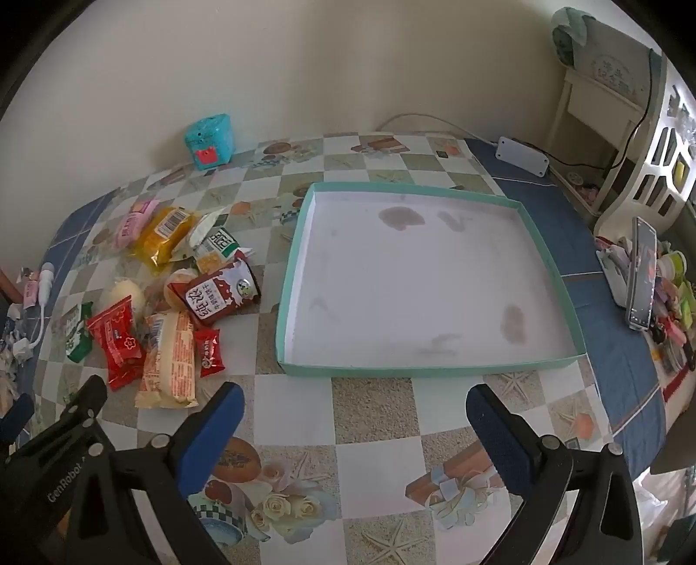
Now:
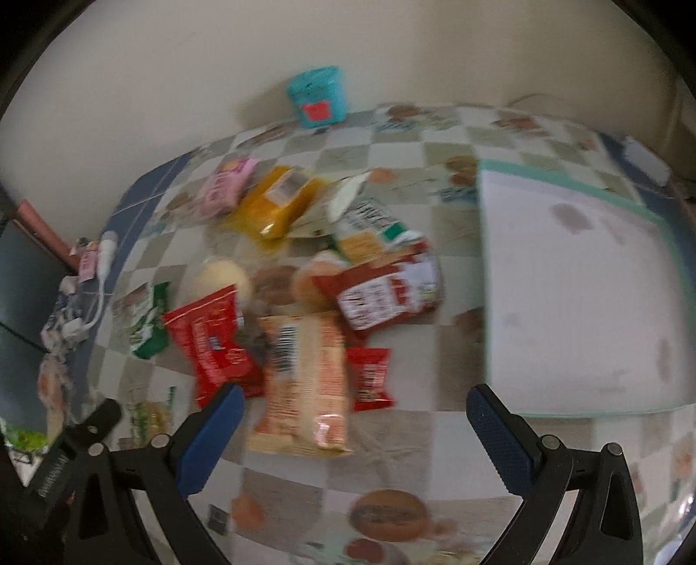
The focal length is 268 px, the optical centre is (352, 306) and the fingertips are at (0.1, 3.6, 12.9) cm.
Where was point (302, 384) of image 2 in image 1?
[163, 354]
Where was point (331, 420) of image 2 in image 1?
[180, 378]
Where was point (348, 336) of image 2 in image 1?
[196, 323]
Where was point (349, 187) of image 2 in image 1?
[207, 221]
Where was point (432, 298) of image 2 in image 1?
[249, 293]
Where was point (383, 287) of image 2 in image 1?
[211, 286]
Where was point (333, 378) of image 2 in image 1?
[183, 351]
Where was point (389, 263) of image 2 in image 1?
[218, 269]
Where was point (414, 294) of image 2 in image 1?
[234, 290]
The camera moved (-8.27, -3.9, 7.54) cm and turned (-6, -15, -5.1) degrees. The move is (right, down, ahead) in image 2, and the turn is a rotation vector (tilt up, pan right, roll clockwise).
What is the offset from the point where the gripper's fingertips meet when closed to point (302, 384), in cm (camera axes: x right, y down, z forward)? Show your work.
Same point in image 1: (163, 354)
Lens distortion: large, but it has little effect on this depth
Corrected for the turn = (163, 354) rotated by (6, 15, 5.1) degrees = (253, 309)
Disparity in y = 309 - 384 = -75 px
Pixels from centre = 309 - 306 = 3 px
Depth = (focal length × move down - pixels from centre × move ahead) / disparity = (268 × (-3.9) - 3 × 7.54) / (-75) = (-1045.2 - 22.62) / (-75) = -1067.82 / (-75) = 14.2 cm
Right of the camera ≈ -2.8 cm
Down from the camera ≈ 4.4 cm
Offset = (right, down, depth) - fingertips = (-2.8, 4.4, 14.2) - (0.1, 3.6, 12.9) = (-2.9, 0.8, 1.3) cm
Would the fingertips close on that exact spot? maybe
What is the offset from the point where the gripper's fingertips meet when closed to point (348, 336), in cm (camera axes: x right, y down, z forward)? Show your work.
Same point in image 1: (196, 323)
Lens distortion: too large to triangulate
Depth ≈ 18.0 cm
Right of the camera = (x - centre x) × depth / focal length = (348 - 352) × 18.0 / 268 = -0.3 cm
Down from the camera = (y - centre y) × depth / focal length = (336 - 306) × 18.0 / 268 = 2.0 cm
Offset = (right, down, depth) - fingertips = (-0.3, 2.0, 18.0) - (0.1, 3.6, 12.9) = (-0.4, -1.6, 5.1) cm
Would the fingertips close on that exact spot? no
